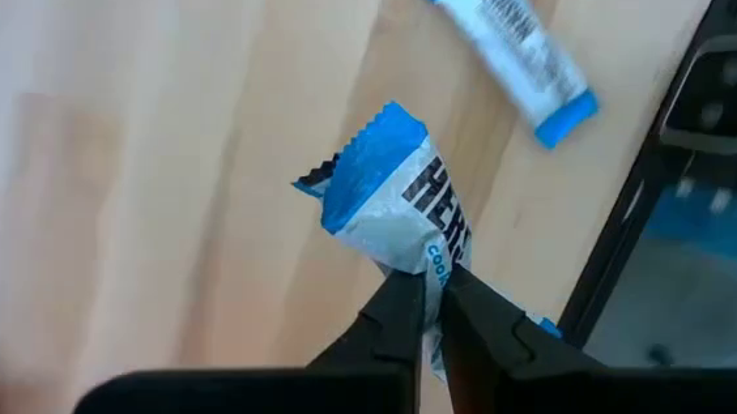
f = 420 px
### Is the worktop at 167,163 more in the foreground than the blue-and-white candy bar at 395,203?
No.

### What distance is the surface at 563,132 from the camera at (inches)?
About 7.2in.

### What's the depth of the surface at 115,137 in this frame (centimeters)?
Close to 19.4cm.

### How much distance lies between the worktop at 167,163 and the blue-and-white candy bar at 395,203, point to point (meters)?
Close to 0.147m.

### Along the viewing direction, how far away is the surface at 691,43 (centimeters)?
Somewhere near 18.7cm.

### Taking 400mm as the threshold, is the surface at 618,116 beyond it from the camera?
No.

